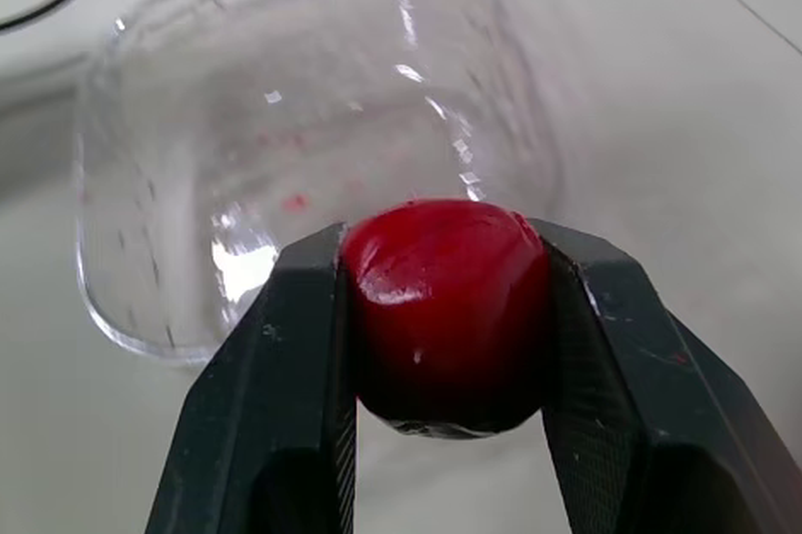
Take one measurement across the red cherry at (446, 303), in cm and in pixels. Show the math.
Physical size: about 2.8 cm
Opposite edges: (442, 199), (453, 436)
Size in pixels = sqrt((453 - 442)^2 + (436 - 199)^2) = 237 px
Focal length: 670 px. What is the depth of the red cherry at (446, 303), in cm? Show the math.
Depth = focal length * physical size / size in pixels = 670 * 2.8 / 237 = 7.9 cm
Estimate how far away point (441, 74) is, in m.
0.304
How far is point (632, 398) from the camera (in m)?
0.059
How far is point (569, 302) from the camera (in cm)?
7.4
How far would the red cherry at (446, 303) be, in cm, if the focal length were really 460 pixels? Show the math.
Depth = focal length * physical size / size in pixels = 460 * 2.8 / 237 = 5.4 cm
